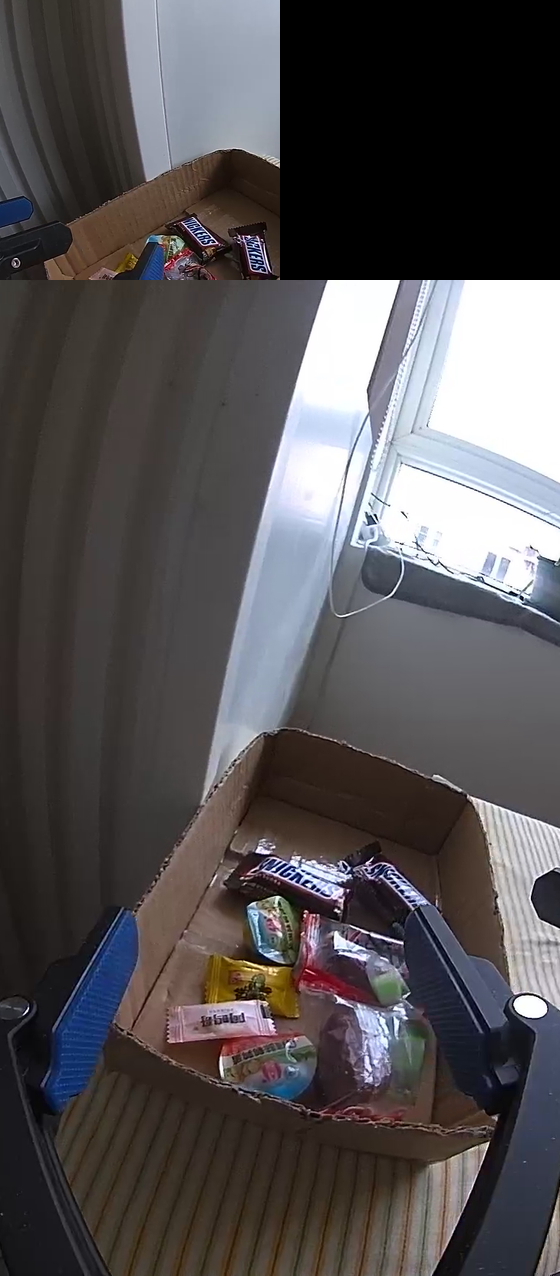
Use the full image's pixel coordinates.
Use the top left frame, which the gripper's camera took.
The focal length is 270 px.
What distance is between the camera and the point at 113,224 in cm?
27.8

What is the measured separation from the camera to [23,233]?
13.1 centimetres

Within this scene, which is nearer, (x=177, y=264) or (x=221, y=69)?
(x=177, y=264)

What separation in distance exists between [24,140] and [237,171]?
0.952 feet

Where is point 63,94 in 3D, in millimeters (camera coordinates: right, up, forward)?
(-105, 62, 355)

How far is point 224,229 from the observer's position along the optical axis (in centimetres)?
28.1

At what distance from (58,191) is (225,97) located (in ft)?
0.902

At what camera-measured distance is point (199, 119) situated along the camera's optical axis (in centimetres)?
32.0

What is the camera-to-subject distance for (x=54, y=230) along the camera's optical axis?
0.462 feet

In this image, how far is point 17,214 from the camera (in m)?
0.194

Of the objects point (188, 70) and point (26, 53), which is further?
point (26, 53)

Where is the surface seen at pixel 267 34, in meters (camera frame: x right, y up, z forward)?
(0.168, 0.156, 0.334)

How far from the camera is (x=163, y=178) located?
11.82 inches

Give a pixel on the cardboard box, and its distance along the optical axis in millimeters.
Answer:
(115,219), 279 millimeters

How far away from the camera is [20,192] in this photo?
37.0 centimetres

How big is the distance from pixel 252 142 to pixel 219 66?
0.154 meters

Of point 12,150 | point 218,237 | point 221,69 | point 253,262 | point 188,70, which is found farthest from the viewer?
point 12,150

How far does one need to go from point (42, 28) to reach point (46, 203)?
0.245 m
